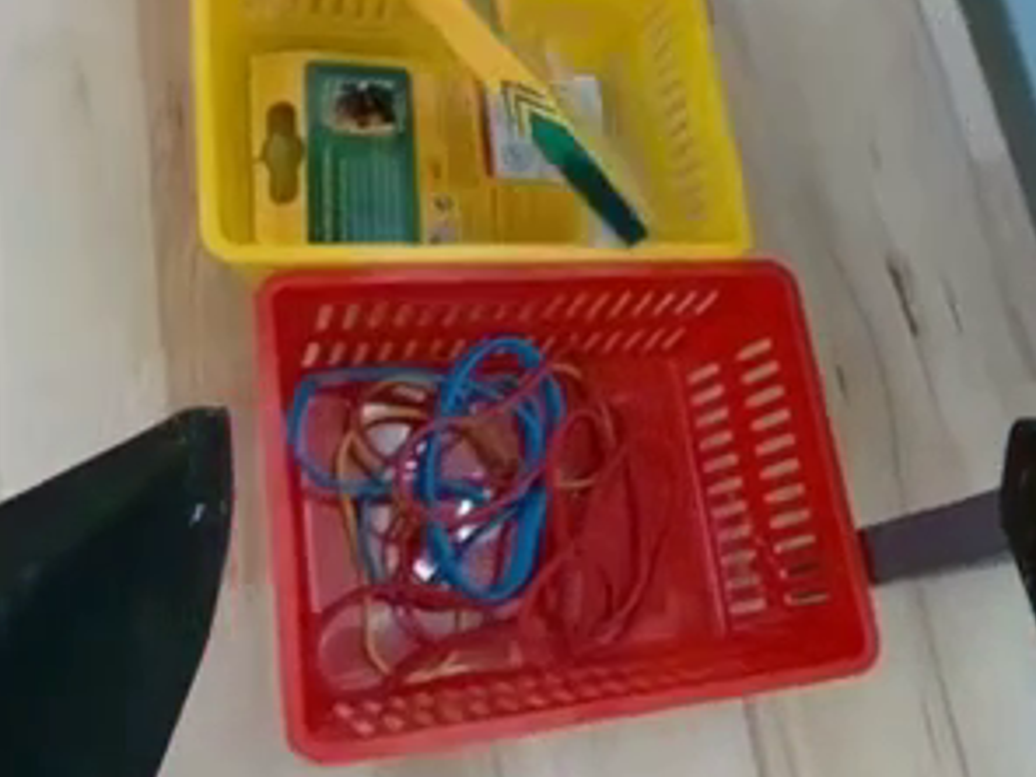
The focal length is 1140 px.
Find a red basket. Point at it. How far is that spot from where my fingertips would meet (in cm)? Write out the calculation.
Where the fingertips would meet: at (629, 460), depth ~ 10.9 cm
Red basket: at (684, 344), depth ~ 35.5 cm
Ahead = object depth - fingertip depth = 35.5 - 10.9 = 24.6 cm
Right of the fingertips ~ 4.1 cm
Down from the fingertips ~ 0.6 cm
Total distance = sqrt(ahead**2 + right**2 + down**2) = sqrt(24.6**2 + 4.1**2 + 0.6**2) = 24.9 cm
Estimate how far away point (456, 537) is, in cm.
31.1
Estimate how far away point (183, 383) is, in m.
0.316
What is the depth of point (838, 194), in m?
0.416
